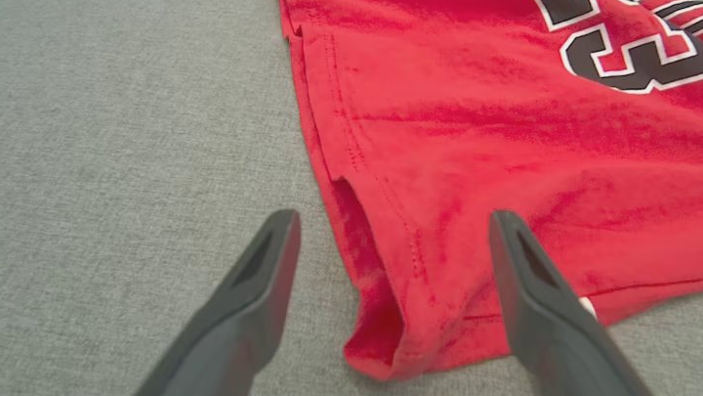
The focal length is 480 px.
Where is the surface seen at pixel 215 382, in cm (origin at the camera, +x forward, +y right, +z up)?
(6.9, -2.0, -2.7)

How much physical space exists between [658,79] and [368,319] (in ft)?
0.672

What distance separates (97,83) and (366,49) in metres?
0.141

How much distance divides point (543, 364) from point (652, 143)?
0.182 metres

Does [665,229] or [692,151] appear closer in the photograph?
[665,229]

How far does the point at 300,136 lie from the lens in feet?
0.732

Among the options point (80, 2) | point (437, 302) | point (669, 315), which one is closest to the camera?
point (437, 302)

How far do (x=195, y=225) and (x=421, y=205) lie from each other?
0.286ft

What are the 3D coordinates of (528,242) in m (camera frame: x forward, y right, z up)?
(0.090, 0.034, -0.009)

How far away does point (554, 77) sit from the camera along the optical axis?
22.9 centimetres

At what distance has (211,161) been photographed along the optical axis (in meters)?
0.209

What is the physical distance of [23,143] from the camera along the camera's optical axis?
215mm

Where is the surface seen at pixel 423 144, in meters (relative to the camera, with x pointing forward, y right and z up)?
(0.215, 0.033, 0.024)

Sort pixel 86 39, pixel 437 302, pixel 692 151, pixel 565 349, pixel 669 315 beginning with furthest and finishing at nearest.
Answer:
pixel 86 39 → pixel 692 151 → pixel 669 315 → pixel 437 302 → pixel 565 349

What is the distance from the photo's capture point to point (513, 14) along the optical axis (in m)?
0.267

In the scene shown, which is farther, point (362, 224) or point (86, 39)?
point (86, 39)

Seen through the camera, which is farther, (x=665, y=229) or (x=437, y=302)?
(x=665, y=229)

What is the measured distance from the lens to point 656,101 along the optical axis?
0.737ft

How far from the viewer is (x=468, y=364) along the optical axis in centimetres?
15.6

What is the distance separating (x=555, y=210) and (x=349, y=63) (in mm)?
131

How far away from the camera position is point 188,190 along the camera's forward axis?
0.198 metres

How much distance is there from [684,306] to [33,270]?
0.239m

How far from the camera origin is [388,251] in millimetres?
152
